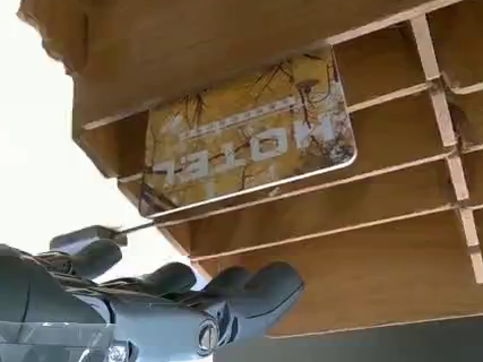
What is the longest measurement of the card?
approximately 5.3 centimetres
